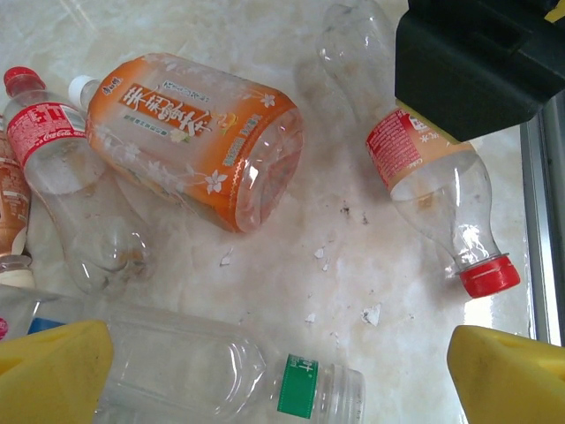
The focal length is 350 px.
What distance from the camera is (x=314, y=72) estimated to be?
0.326m

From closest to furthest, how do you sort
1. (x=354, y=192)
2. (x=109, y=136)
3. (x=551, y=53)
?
(x=551, y=53) < (x=109, y=136) < (x=354, y=192)

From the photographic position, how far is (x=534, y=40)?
110mm

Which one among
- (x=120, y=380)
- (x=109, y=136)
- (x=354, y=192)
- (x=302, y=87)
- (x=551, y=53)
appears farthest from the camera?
(x=302, y=87)

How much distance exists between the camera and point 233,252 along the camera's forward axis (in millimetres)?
272

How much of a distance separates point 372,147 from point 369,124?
6.1 centimetres

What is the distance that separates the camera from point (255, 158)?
0.217 metres

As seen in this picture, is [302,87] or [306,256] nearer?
[306,256]

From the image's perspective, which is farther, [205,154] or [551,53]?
[205,154]

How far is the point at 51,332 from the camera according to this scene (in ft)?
0.273

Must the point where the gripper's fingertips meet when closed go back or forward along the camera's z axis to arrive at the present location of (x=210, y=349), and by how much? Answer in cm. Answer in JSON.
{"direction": "forward", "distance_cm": 9.9}

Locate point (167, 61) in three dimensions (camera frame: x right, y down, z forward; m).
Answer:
(-0.080, -0.112, 0.251)

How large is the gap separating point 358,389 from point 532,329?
0.419 ft

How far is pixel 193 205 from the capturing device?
22.8cm

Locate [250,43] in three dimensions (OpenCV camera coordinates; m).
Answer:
(-0.027, -0.174, 0.351)

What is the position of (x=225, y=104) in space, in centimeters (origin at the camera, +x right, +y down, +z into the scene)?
(-3.3, -7.2, 22.7)

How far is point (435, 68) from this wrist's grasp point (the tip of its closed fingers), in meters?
0.115

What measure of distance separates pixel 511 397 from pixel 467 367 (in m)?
0.015

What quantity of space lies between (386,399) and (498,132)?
22.3 cm

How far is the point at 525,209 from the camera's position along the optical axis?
0.253m

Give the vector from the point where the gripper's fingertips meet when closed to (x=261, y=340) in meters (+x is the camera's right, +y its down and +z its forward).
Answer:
(-0.011, 0.055, 0.152)

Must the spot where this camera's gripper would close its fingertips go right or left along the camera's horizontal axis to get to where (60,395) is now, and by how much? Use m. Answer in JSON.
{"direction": "left", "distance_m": 0.047}

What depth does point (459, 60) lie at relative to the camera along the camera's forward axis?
123mm

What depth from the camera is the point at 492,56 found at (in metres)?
0.120

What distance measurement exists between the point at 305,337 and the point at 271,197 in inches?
4.08

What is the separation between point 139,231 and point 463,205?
0.220 meters

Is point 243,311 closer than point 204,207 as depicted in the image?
No
